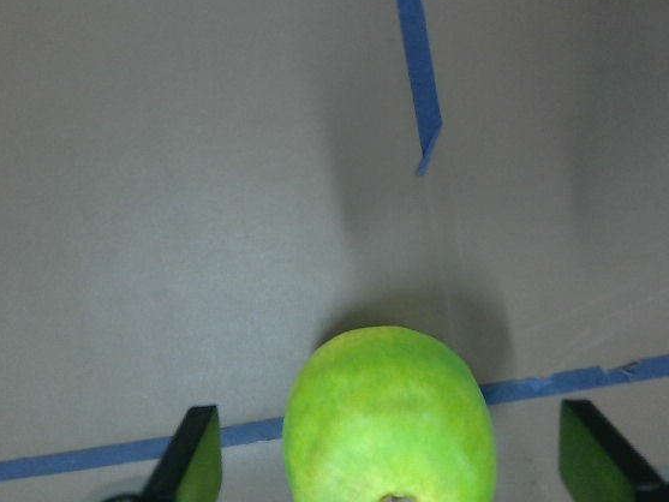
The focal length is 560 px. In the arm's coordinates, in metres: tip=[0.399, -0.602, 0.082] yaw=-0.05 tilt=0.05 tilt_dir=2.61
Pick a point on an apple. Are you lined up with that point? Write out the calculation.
Apple: at (386, 423)
Spot straight below the gripper: (384, 374)
Gap right in the picture ≈ 0.000 m
Gap up in the picture ≈ -0.014 m
Picture right, in the arm's axes = (cos(yaw), sin(yaw)) = (cos(-0.05), sin(-0.05)) = (0.999, -0.050)
Picture up, in the arm's axes = (-sin(yaw), cos(yaw)) = (0.050, 0.999)
Move = gap right × picture right + gap up × picture up = 0.000 × (0.999, -0.050) + (-0.014) × (0.050, 0.999) = (-0.001, -0.014) m
Goal = tip + move = (0.399, -0.602) + (-0.001, -0.014) = (0.398, -0.616) m
Distance to move = √((-0.001)² + (-0.014)²) = 0.014 m
Lined up (within 0.02 m)? 0.014 < 0.02, so yes
